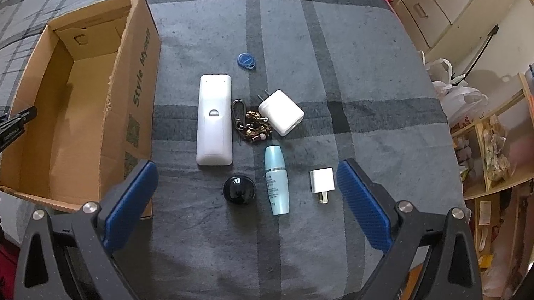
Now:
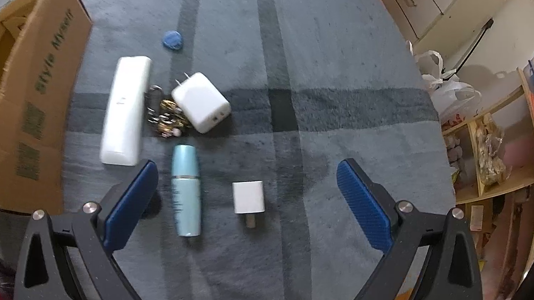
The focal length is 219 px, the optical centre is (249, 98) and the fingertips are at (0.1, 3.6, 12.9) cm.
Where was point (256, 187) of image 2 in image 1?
[328, 172]
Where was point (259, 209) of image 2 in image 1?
[331, 187]
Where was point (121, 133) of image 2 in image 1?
[218, 139]
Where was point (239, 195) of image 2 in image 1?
[316, 179]
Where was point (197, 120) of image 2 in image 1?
[281, 126]
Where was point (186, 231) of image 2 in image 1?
[279, 210]
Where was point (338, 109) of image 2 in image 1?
[375, 115]
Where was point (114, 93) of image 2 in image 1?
[203, 106]
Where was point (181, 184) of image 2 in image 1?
[274, 175]
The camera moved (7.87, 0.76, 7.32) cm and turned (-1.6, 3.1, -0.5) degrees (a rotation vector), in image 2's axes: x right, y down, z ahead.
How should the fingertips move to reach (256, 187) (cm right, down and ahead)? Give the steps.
Same point in image 1: (328, 172)
Lens distortion: too large to triangulate
Depth by eye ≈ 18.0 cm
Right of the camera ≈ 0.6 cm
Down from the camera ≈ 7.8 cm
From the fingertips = (right, down, depth) - fingertips = (0.6, 7.8, 18.0) - (0.1, 3.6, 12.9) = (0.5, 4.2, 5.1) cm
Would the fingertips close on that exact spot? no
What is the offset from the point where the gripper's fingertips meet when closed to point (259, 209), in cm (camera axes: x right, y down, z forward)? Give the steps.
Same point in image 1: (331, 187)
Lens distortion: too large to triangulate
Depth by eye ≈ 17.2 cm
Right of the camera ≈ 0.9 cm
Down from the camera ≈ 9.6 cm
From the fingertips = (right, down, depth) - fingertips = (0.9, 9.6, 17.2) - (0.1, 3.6, 12.9) = (0.8, 6.0, 4.3) cm
Would the fingertips close on that exact spot? no
